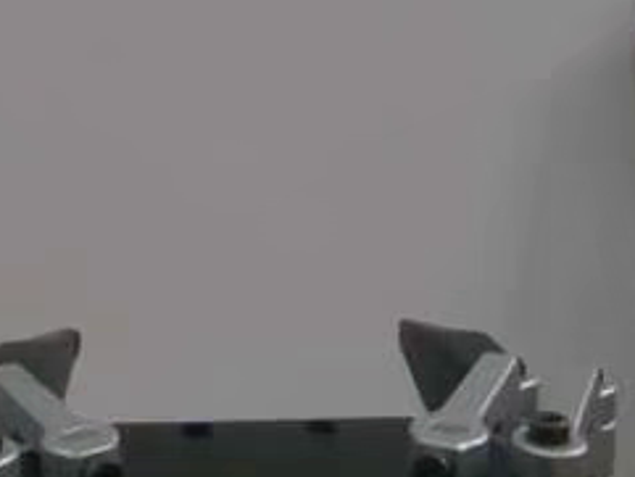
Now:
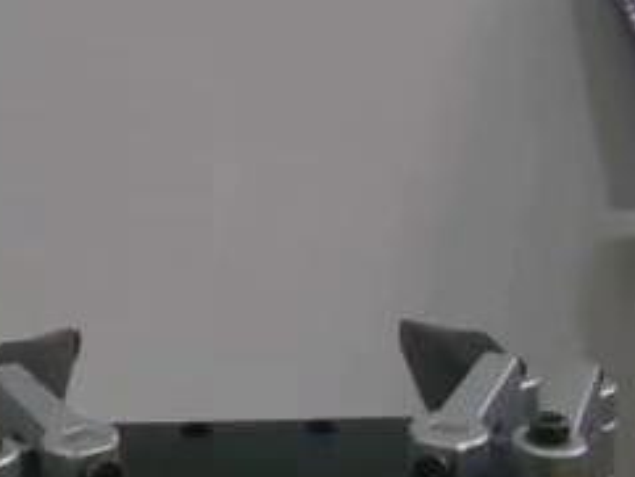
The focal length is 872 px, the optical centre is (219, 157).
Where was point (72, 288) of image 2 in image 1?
[123, 396]
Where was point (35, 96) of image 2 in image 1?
[82, 197]
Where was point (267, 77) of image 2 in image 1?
[319, 170]
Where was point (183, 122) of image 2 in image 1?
[233, 220]
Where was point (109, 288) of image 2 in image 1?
[161, 395]
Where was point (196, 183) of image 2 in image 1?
[248, 283]
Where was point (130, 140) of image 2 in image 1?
[179, 241]
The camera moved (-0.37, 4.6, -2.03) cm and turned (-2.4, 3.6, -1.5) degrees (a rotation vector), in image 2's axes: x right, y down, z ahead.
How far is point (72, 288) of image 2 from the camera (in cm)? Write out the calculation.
In image 1: (123, 396)
Lens distortion: small
With the camera's turn undone = (123, 396) rotated by (2.4, -3.6, 1.5) degrees = (63, 356)
Parallax in y = 356 - 288 = 68 px
Pixels from centre = 356 - 157 = 199 px
Depth = (focal length × move down - pixels from centre × move ahead) / parallax = (872 × 4.6 - 199 × (-2.03)) / 68 = (4011.2 - (-403.97)) / 68 = 4415.17 / 68 = 64.9 cm
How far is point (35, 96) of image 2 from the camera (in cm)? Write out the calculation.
In image 1: (82, 197)
Lens distortion: small
With the camera's turn undone = (82, 197) rotated by (2.4, -3.6, 1.5) degrees = (25, 156)
Parallax in y = 156 - 96 = 60 px
Pixels from centre = 156 - 157 = -1 px
Depth = (focal length × move down - pixels from centre × move ahead) / parallax = (872 × 4.6 - (-1) × (-2.03)) / 60 = (4011.2 - 2.03) / 60 = 4009.17 / 60 = 66.8 cm
